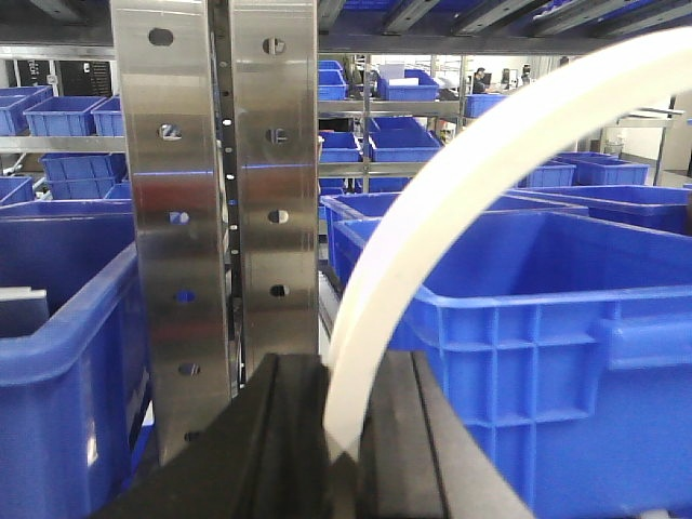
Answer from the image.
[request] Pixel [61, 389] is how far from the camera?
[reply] 10.2 in
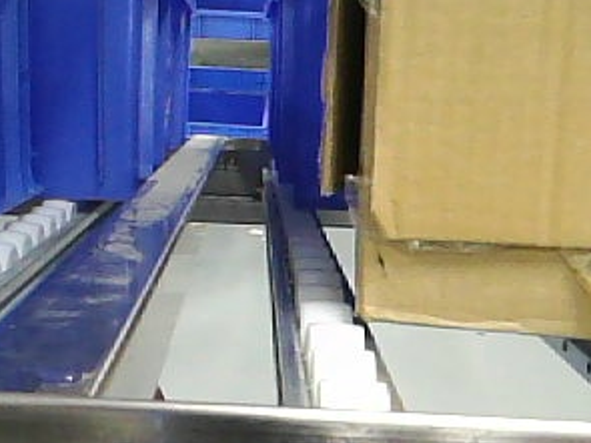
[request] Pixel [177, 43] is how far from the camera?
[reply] 41.2 in
